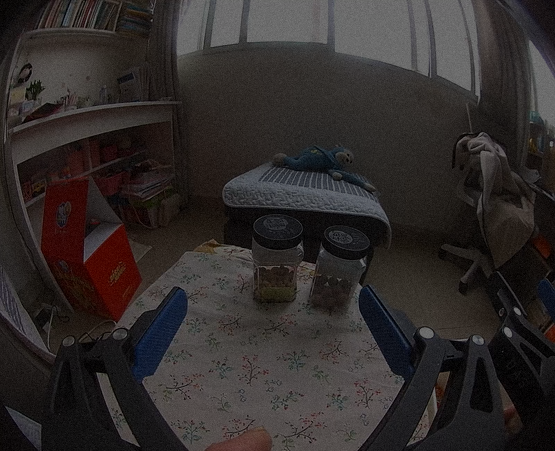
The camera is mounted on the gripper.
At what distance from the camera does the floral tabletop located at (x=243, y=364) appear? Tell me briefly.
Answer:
Roughly 30.9 cm from the viewpoint.
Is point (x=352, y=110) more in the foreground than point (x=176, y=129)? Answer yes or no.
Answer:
yes
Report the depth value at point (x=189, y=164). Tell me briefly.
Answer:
Around 132.3 cm.
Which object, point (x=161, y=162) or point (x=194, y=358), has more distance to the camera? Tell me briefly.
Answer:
Point (x=161, y=162) is further.
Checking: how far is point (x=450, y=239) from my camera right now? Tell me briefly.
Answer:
Somewhere near 114.7 cm.
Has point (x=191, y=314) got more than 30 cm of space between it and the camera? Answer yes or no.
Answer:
yes
